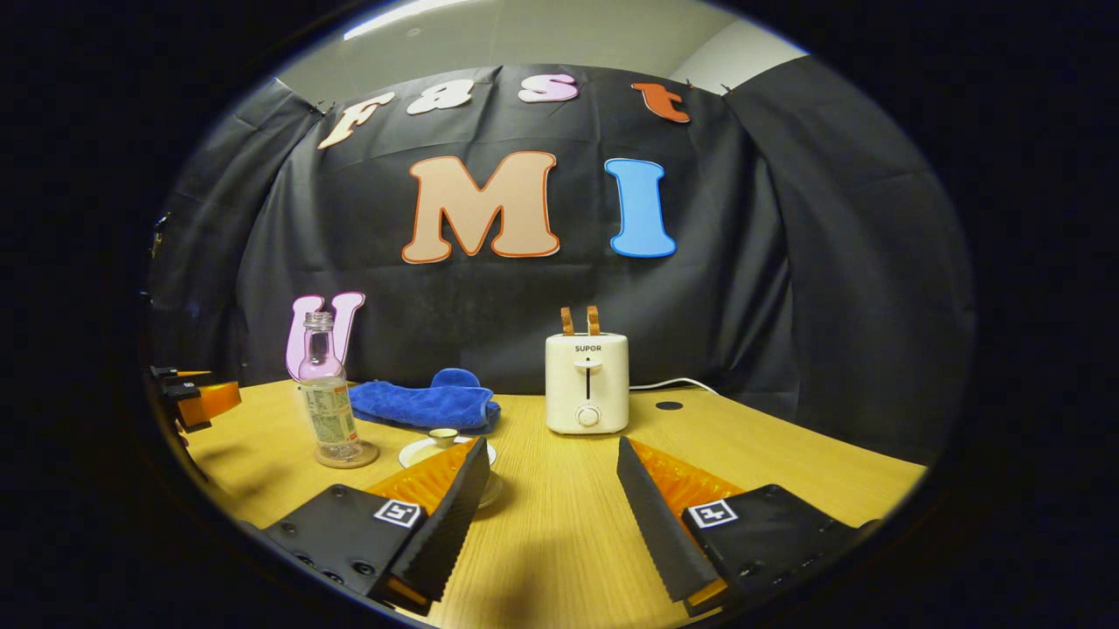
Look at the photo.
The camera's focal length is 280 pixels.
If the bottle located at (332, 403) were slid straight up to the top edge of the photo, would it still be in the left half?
Yes.
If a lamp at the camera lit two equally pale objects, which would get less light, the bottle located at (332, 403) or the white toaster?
The white toaster.
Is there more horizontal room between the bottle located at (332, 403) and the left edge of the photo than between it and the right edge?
No.
